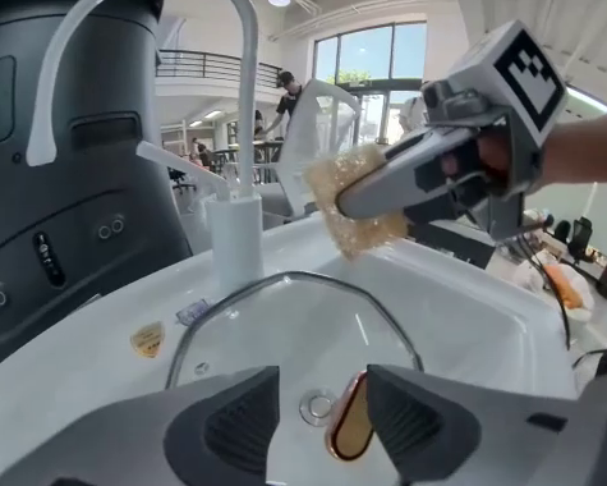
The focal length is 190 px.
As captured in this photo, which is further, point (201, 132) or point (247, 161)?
point (201, 132)

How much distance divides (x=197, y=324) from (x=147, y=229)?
11.29 inches

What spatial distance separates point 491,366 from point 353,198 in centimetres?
33.7

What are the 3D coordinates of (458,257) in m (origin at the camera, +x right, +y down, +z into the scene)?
(0.534, 0.038, 0.539)

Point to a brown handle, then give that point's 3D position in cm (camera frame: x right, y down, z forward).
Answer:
(350, 417), at (3.1, 12.5, 10.1)

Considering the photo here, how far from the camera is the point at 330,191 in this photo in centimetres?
14.4

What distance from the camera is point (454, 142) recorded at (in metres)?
0.090

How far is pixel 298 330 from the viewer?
0.260m

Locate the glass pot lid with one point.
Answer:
[284, 326]

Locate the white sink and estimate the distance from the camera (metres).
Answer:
(476, 307), 0.206 metres

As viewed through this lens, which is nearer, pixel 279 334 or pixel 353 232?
pixel 353 232

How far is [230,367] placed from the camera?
18.9cm

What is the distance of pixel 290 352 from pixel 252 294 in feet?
0.377

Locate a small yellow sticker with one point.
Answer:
[146, 340]

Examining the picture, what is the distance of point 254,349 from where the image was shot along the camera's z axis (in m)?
0.213

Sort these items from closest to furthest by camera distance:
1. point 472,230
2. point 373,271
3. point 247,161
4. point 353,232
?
1. point 353,232
2. point 247,161
3. point 373,271
4. point 472,230

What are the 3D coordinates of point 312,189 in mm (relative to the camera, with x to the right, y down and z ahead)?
(6, -40, 143)

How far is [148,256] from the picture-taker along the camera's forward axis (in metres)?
0.342

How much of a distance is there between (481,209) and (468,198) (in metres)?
0.013

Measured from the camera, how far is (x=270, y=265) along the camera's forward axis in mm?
275

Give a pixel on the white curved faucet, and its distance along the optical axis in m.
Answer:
[248,108], 0.158 m

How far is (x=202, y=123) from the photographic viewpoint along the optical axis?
16.166 ft
